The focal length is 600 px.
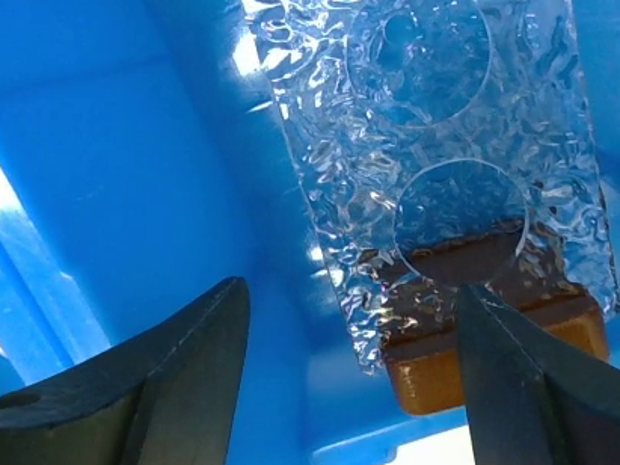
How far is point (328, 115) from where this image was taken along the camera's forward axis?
14.8cm

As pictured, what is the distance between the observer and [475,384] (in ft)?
0.38

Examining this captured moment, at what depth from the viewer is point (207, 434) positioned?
110 mm

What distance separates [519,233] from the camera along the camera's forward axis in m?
0.15

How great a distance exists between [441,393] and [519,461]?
0.235 ft

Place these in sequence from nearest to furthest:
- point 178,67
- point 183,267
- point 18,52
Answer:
1. point 18,52
2. point 183,267
3. point 178,67

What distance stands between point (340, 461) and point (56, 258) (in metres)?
0.12

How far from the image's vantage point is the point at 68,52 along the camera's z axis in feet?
0.51

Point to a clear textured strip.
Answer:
[424,56]

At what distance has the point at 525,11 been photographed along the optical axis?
14.0 cm

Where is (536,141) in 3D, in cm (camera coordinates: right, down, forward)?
(5.8, -2.3, 14.7)

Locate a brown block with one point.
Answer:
(427, 378)

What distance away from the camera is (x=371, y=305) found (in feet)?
0.53

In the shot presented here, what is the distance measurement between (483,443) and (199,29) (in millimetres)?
160

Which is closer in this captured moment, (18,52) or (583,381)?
(583,381)

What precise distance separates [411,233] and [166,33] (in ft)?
0.37

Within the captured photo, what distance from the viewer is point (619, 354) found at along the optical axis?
17.6 cm

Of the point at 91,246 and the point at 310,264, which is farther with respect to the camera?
the point at 310,264

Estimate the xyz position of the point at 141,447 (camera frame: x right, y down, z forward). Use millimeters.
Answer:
(-21, 27, 77)
